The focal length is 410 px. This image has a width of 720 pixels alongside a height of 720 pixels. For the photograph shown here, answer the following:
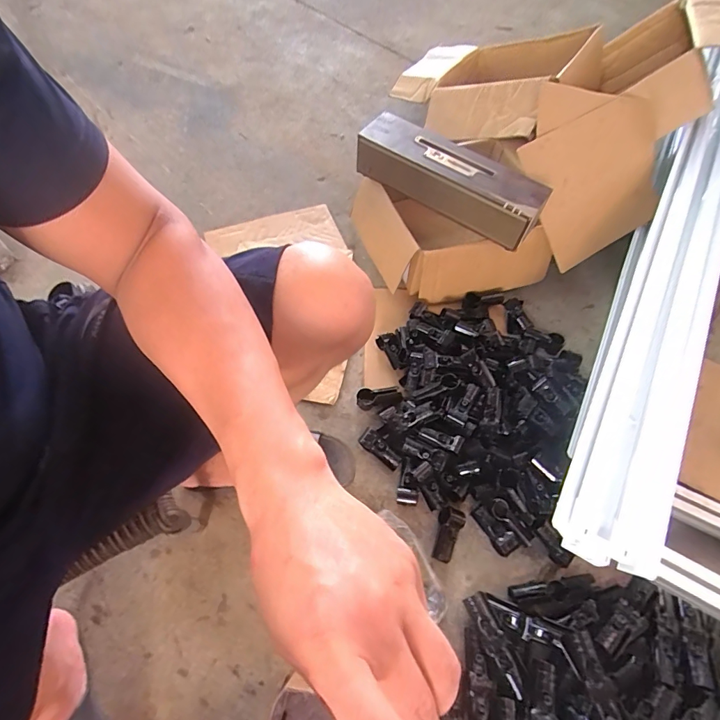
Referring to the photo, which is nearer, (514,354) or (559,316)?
(514,354)

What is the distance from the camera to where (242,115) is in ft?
4.240

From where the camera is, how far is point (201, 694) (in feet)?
1.847

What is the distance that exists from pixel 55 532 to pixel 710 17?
6.162 ft

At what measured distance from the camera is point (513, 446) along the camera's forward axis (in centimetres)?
72.3

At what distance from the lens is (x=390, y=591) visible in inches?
8.00

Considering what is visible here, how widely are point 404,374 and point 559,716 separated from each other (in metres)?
0.542

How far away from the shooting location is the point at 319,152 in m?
1.164

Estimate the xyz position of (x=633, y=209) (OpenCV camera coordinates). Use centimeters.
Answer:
(59.7, -32.9, 89.8)

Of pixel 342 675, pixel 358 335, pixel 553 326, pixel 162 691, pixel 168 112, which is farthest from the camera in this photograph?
pixel 168 112

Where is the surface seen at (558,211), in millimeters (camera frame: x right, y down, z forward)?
(402, -300, 831)

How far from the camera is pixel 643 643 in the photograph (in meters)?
0.609

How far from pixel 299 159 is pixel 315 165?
0.058m

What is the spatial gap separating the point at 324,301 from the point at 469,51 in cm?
124.9

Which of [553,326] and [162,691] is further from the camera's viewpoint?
[553,326]

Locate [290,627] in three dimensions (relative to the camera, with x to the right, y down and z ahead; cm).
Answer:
(-3.2, 12.5, 19.2)

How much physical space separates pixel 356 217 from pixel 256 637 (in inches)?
34.37

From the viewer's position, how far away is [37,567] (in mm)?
363

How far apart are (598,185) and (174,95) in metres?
1.314

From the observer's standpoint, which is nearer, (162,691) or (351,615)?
(351,615)

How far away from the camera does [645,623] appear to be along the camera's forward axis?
24.12 inches

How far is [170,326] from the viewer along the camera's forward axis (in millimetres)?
303

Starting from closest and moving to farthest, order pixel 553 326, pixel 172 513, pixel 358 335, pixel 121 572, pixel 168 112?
pixel 358 335
pixel 172 513
pixel 121 572
pixel 553 326
pixel 168 112
